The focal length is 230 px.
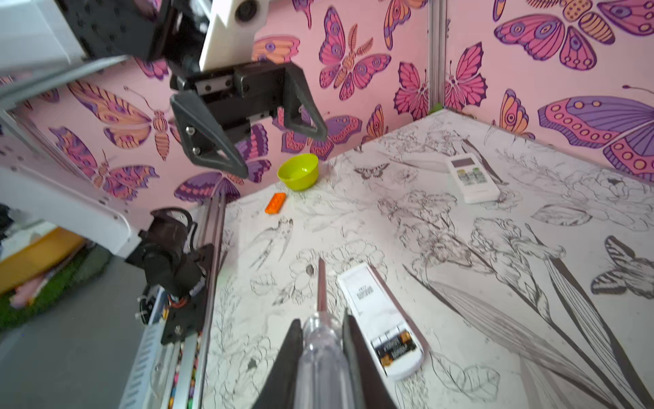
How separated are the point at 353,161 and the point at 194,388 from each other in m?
0.54

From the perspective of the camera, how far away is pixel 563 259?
0.991 ft

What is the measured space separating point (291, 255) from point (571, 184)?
0.49 meters

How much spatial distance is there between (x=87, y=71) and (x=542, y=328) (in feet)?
2.82

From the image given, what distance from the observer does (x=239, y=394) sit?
30.2cm

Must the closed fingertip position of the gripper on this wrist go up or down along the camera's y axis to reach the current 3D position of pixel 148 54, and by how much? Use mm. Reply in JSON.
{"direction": "up", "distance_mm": 188}

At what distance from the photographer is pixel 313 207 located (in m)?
0.54

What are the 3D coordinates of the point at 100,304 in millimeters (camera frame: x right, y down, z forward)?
(-482, 215, 502)

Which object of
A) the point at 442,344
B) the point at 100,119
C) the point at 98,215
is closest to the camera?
the point at 442,344

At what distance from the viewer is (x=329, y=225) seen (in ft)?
1.58

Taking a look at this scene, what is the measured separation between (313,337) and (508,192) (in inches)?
18.48

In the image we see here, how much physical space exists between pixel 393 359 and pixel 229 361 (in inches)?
9.24

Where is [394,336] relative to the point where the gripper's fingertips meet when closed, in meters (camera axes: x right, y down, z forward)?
(0.092, 0.108, 0.190)

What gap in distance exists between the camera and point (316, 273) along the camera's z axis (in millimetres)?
404

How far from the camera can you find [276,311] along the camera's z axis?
0.37 metres

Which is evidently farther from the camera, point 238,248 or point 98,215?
point 238,248

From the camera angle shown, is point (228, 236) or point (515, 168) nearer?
point (515, 168)

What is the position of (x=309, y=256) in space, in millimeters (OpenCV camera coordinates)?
(-23, 102, 436)

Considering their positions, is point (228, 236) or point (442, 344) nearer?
point (442, 344)

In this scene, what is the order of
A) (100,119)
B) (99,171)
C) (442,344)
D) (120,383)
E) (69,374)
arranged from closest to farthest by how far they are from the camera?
1. (442,344)
2. (120,383)
3. (69,374)
4. (100,119)
5. (99,171)

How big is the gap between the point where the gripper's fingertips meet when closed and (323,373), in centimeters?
2.9

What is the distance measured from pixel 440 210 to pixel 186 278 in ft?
1.57

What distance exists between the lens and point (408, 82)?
70.2 centimetres

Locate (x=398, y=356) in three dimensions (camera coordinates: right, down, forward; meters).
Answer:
(0.090, 0.171, 0.267)

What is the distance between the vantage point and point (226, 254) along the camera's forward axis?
20.08 inches

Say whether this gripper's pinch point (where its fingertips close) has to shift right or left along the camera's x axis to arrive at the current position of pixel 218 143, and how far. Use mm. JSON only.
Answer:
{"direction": "left", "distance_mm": 81}

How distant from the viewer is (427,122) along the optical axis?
0.66 meters
